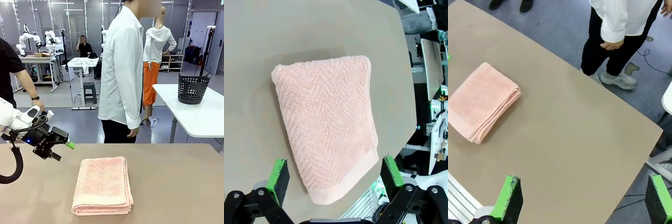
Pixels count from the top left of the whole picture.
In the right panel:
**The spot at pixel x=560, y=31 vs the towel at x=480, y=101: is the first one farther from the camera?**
Yep.

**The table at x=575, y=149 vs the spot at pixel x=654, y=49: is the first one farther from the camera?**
Nope.

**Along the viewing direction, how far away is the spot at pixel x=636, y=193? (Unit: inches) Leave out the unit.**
60.4

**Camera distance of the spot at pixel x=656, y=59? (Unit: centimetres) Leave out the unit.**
197.1

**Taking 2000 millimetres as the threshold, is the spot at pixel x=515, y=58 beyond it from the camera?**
Nope.

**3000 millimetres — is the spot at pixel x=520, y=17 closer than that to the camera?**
Yep.

